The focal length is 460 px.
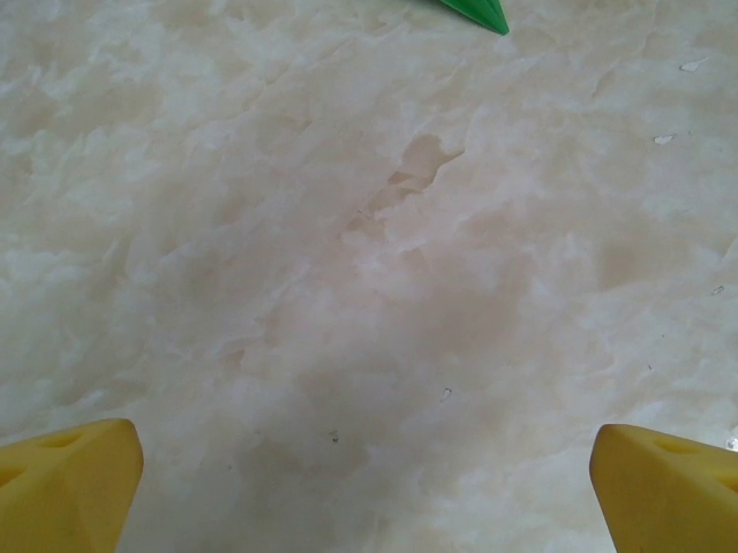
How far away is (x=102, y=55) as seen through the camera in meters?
0.325

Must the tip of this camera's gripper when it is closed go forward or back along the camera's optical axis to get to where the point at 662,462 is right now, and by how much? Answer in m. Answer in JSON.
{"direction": "back", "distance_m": 0.020}

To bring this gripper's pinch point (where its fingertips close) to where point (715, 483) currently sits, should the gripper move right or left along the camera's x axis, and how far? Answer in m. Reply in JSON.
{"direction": "right", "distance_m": 0.053}

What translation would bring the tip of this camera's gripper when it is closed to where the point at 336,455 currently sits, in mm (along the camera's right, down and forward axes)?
(-13, 49, 121)

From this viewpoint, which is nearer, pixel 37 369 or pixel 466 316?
pixel 466 316

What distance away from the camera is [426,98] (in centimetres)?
27.1

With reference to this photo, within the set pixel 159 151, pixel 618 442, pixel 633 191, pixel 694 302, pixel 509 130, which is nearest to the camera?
pixel 618 442

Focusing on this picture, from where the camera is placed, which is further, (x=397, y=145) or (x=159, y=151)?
(x=159, y=151)

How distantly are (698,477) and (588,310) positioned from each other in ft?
0.529

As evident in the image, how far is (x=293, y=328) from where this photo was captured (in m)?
0.238

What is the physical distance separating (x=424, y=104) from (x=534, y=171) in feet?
0.251

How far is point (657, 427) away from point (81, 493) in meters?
0.217

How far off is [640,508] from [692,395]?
0.509ft

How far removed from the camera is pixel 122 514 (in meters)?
0.090

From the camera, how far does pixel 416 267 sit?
23.8 centimetres

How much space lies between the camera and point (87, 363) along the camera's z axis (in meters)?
0.249

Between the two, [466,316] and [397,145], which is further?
[397,145]

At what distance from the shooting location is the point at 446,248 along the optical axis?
239mm

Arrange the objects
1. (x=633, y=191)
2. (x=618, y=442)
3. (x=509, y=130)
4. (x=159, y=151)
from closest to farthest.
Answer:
(x=618, y=442), (x=633, y=191), (x=509, y=130), (x=159, y=151)

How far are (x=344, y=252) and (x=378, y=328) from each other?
4.7cm

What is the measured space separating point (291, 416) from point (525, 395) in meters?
0.112

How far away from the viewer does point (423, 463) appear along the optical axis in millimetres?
208

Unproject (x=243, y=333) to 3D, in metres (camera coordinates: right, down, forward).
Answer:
(-0.062, 0.028, 0.241)

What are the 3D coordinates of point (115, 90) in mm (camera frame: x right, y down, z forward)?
(-171, -132, 312)

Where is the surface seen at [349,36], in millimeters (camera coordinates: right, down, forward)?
(-7, -160, 296)

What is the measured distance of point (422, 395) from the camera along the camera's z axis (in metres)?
0.217

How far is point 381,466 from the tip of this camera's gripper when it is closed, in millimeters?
128
